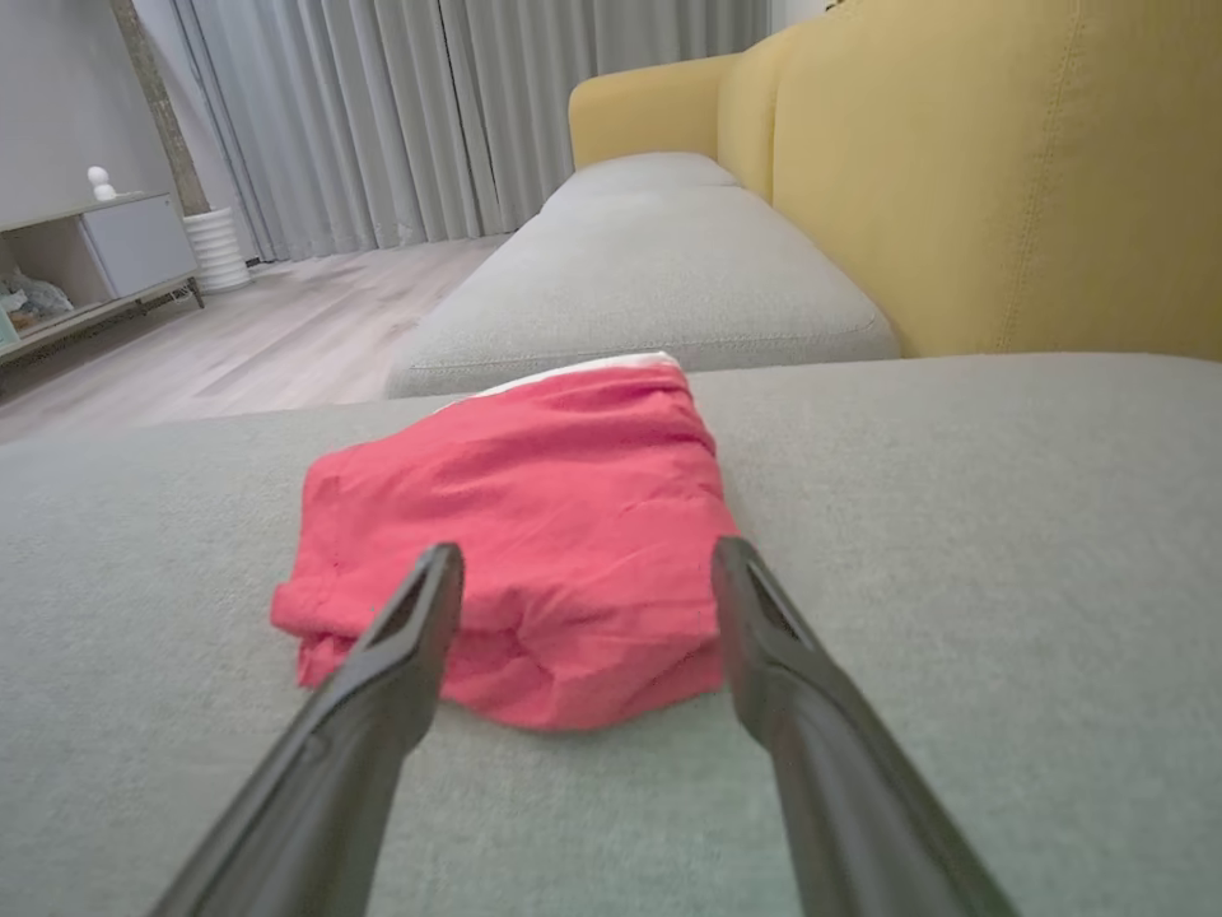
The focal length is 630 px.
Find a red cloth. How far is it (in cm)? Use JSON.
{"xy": [558, 473], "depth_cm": 23.2}
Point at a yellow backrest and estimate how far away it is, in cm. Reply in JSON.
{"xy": [1078, 173], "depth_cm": 46.3}
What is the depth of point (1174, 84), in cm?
41.7
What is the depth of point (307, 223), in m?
3.547
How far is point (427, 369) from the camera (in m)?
0.676
